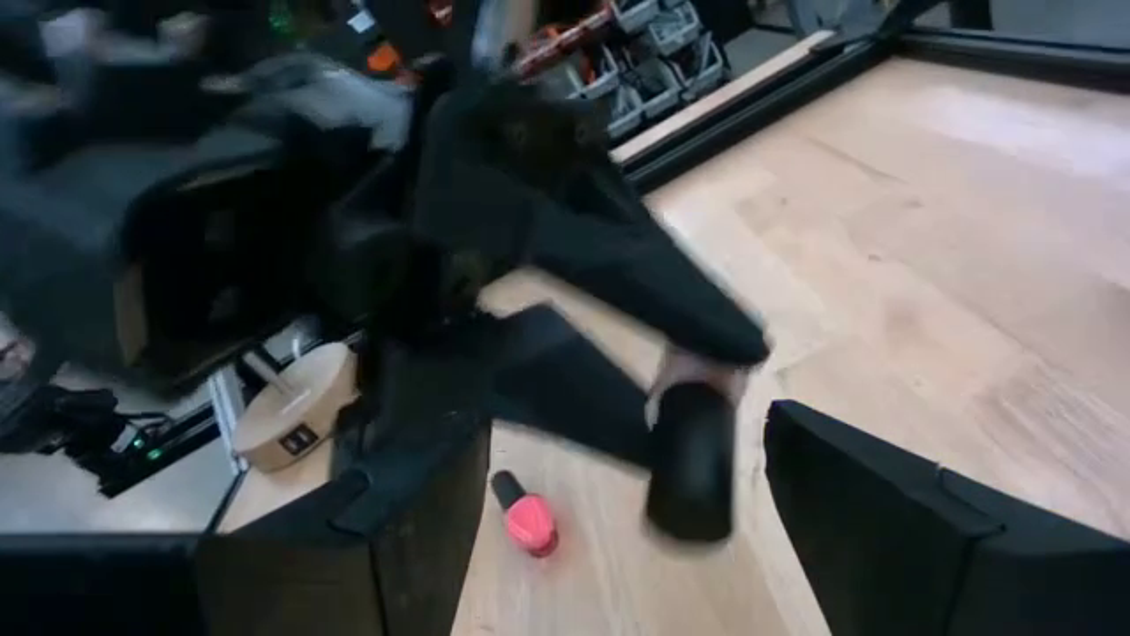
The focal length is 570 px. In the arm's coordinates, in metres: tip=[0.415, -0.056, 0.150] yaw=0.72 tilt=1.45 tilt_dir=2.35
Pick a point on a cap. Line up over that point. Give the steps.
Cap: at (693, 463)
Going straight down, the gripper lands at: (635, 439)
Gap right in the picture ≈ 0.010 m
Gap up in the picture ≈ -0.013 m
Picture right, in the arm's axes = (cos(yaw), sin(yaw)) = (cos(0.72), sin(0.72)) = (0.752, 0.659)
Picture up, in the arm's axes = (-sin(yaw), cos(yaw)) = (-0.659, 0.752)
Move = gap right * picture right + gap up * picture up = 0.010 * (0.752, 0.659) + (-0.013) * (-0.659, 0.752) = (0.016, -0.003) m
Goal = tip + move = (0.415, -0.056) + (0.016, -0.003) = (0.431, -0.059) m
Distance to move = sqrt(0.016^2 + (-0.003)^2) = 0.016 m
Lined up before the move (within 0.02 m)? 0.016 < 0.02, so yes
